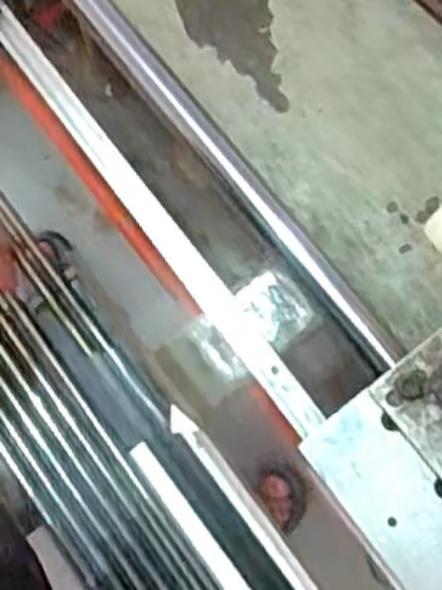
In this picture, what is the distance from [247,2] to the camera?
701mm

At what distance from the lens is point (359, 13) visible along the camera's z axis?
0.68 metres

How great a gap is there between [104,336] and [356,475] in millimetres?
185

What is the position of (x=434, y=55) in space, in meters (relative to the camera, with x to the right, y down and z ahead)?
(0.171, -0.192, 0.676)

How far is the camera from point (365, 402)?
1.868 feet

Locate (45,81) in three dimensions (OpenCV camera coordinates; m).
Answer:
(-0.155, -0.188, 0.748)

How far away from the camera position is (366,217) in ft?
2.22

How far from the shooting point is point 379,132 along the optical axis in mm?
682

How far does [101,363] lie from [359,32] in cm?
33.4

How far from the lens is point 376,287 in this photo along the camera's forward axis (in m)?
0.67

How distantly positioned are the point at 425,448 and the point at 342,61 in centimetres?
31.2

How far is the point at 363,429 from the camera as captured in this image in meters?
0.57

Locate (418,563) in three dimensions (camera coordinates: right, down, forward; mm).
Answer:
(119, 159, 554)

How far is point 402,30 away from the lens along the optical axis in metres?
0.68

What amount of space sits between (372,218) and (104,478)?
27.5 centimetres

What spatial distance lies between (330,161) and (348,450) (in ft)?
0.77

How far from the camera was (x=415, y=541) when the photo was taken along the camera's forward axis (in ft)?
1.82
